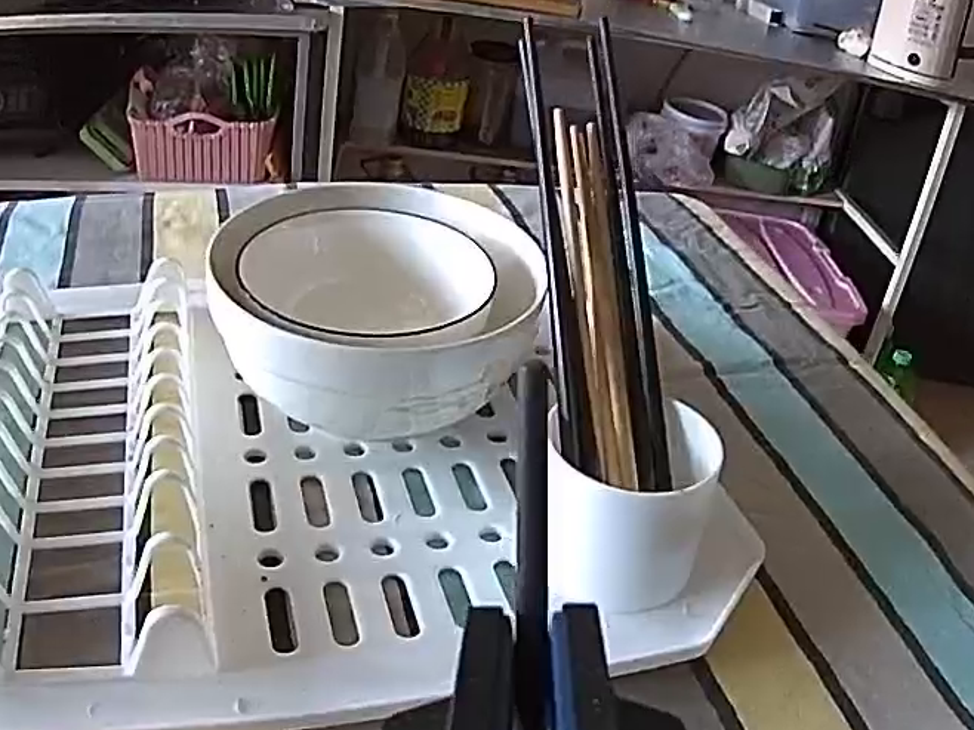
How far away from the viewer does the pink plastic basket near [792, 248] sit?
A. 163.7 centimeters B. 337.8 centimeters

A

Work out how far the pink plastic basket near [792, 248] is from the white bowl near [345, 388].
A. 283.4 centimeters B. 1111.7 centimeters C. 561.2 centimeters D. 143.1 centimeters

D

